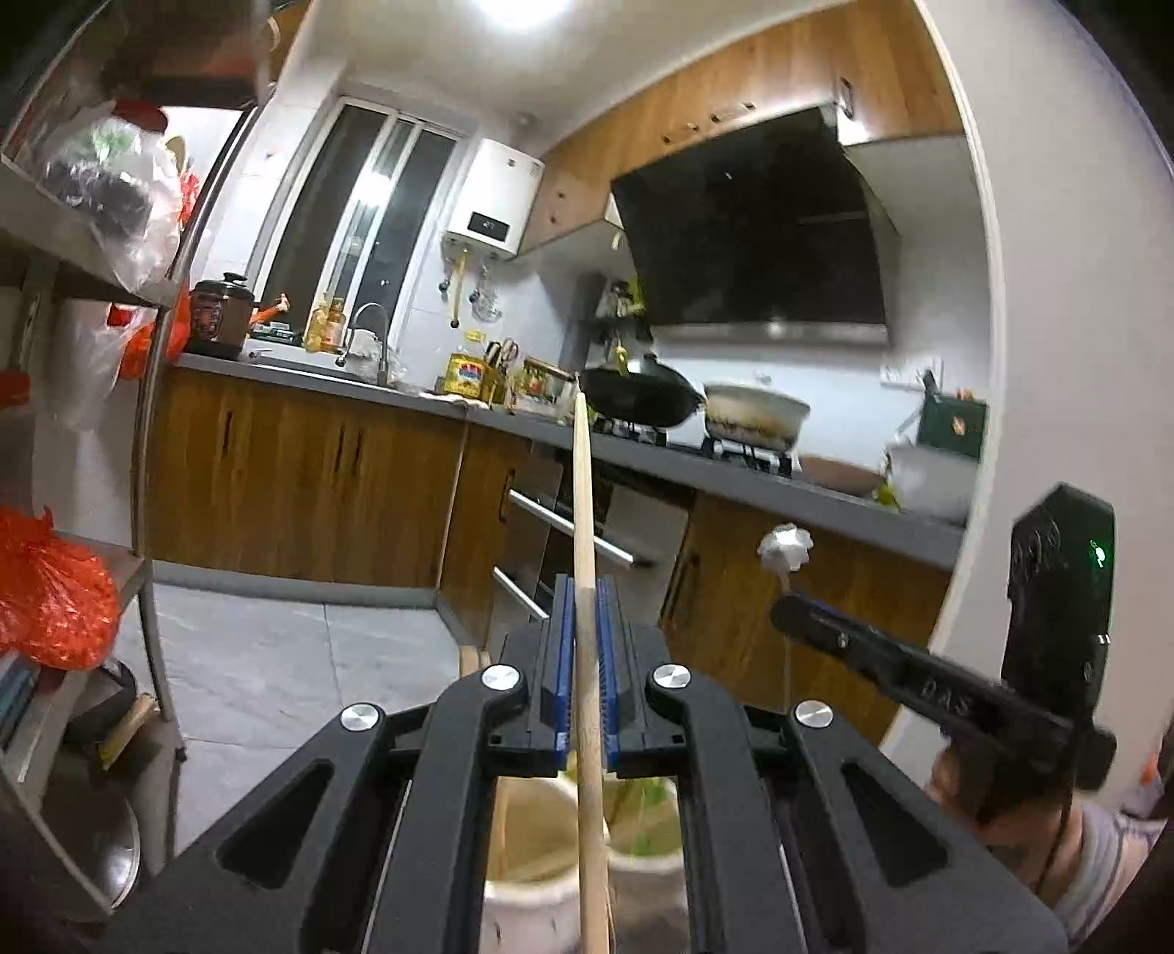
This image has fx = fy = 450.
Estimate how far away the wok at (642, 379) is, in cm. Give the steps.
Physical size ≈ 19.0 cm
Edge pixels: (635, 422), (647, 355)
Apparent size = √((647 − 635)² + (422 − 355)²) = 68 px
Depth = focal length × physical size ÷ apparent size = 450 × 19.0 ÷ 68 = 125.7 cm
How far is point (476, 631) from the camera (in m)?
1.313
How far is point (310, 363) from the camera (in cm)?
162.6
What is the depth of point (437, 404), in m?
1.466
